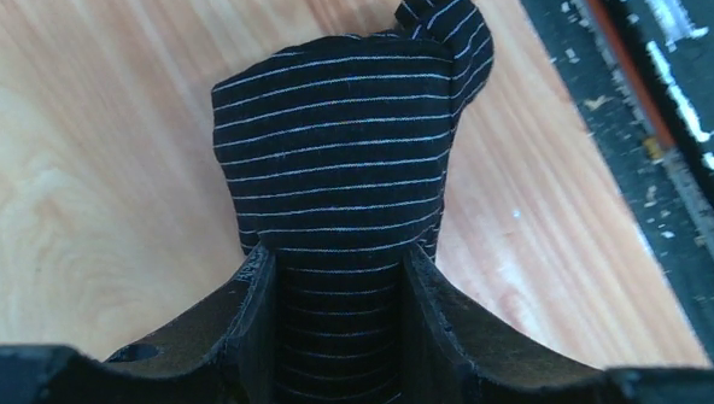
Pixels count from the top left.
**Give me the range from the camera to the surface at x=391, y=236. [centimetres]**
12.4

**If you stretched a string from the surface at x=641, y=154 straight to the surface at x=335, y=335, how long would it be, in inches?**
6.2

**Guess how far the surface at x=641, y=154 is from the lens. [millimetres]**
214

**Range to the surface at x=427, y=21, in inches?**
5.4

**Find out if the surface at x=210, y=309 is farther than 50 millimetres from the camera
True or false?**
True.

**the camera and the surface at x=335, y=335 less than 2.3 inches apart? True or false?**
False.

